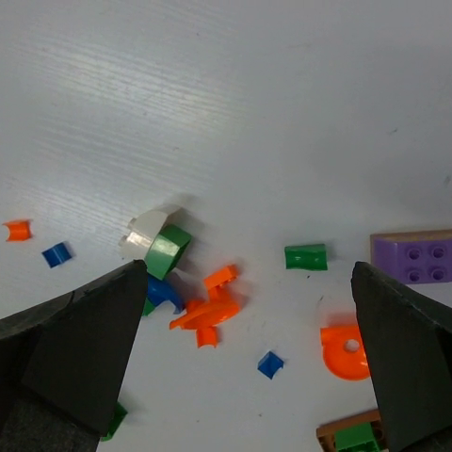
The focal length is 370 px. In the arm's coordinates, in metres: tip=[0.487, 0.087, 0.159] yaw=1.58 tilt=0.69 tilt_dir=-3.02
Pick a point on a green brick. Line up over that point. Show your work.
Green brick: at (169, 247)
Spot straight below the gripper: (272, 213)
Error right in the picture ~ -0.073 m
Error up in the picture ~ -0.020 m
Picture right, in the arm's axes = (cos(yaw), sin(yaw)) = (cos(1.58), sin(1.58)) = (-0.009, 1.000)
Picture up, in the arm's axes = (-sin(yaw), cos(yaw)) = (-1.000, -0.009)
Move = error right * picture right + error up * picture up = -0.073 * (-0.009, 1.000) + (-0.020) * (-1.000, -0.009) = (0.021, -0.073) m
Target = tip + move = (0.487, 0.087) + (0.021, -0.073) = (0.508, 0.014) m
Distance to move = sqrt(0.021**2 + (-0.073)**2) = 0.076 m
Lined up to begin with (within 0.02 m)? 0.076 >= 0.02, so no
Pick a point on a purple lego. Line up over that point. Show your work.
Purple lego: at (424, 256)
Spot straight below the gripper: (272, 213)
Error right in the picture ~ 0.108 m
Error up in the picture ~ -0.024 m
Picture right, in the arm's axes = (cos(yaw), sin(yaw)) = (cos(1.58), sin(1.58)) = (-0.009, 1.000)
Picture up, in the arm's axes = (-sin(yaw), cos(yaw)) = (-1.000, -0.009)
Move = error right * picture right + error up * picture up = 0.108 * (-0.009, 1.000) + (-0.024) * (-1.000, -0.009) = (0.023, 0.108) m
Target = tip + move = (0.487, 0.087) + (0.023, 0.108) = (0.510, 0.195) m
Distance to move = sqrt(0.023**2 + 0.108**2) = 0.110 m
Lined up to begin with (within 0.02 m)? 0.110 >= 0.02, so no
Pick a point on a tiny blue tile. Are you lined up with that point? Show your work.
Tiny blue tile: at (57, 254)
Spot straight below the gripper: (272, 213)
Error right in the picture ~ -0.180 m
Error up in the picture ~ -0.036 m
Picture right, in the arm's axes = (cos(yaw), sin(yaw)) = (cos(1.58), sin(1.58)) = (-0.009, 1.000)
Picture up, in the arm's axes = (-sin(yaw), cos(yaw)) = (-1.000, -0.009)
Move = error right * picture right + error up * picture up = -0.180 * (-0.009, 1.000) + (-0.036) * (-1.000, -0.009) = (0.038, -0.180) m
Target = tip + move = (0.487, 0.087) + (0.038, -0.180) = (0.525, -0.093) m
Distance to move = sqrt(0.038**2 + (-0.180)**2) = 0.184 m
Lined up (within 0.02 m)? 0.184 >= 0.02, so no
